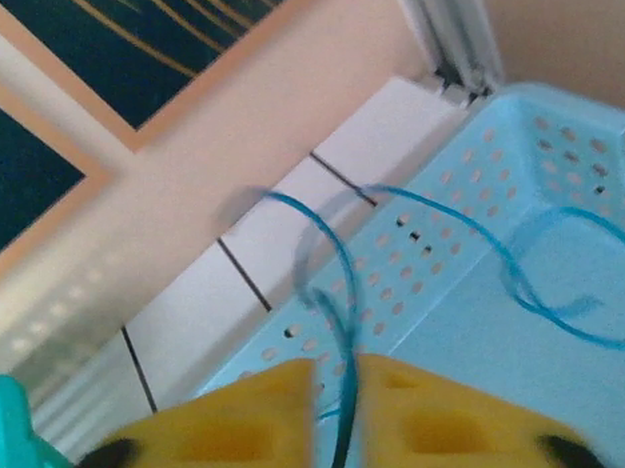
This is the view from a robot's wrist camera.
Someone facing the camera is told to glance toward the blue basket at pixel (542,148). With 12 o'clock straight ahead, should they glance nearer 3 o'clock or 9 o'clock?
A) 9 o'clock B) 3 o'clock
A) 9 o'clock
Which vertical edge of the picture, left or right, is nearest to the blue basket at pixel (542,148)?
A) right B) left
A) right
